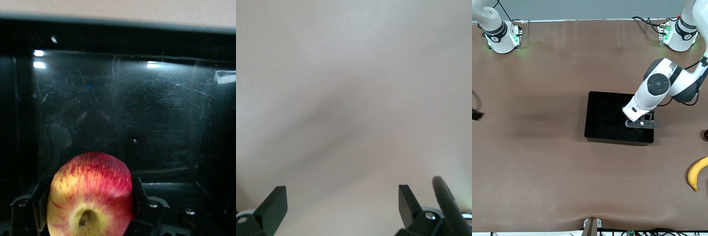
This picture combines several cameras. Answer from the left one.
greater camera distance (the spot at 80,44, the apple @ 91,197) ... the spot at 80,44
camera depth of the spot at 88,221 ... 0.13 m
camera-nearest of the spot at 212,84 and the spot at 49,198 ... the spot at 49,198
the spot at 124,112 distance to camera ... 0.24 m
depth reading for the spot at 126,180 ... 0.14 m
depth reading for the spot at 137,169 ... 0.26 m
